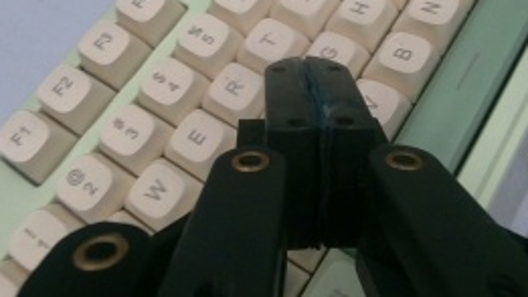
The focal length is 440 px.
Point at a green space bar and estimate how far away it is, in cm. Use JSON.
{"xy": [448, 118], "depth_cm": 11.7}
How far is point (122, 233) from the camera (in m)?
0.064
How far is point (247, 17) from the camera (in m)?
0.141
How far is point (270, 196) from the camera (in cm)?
6.8
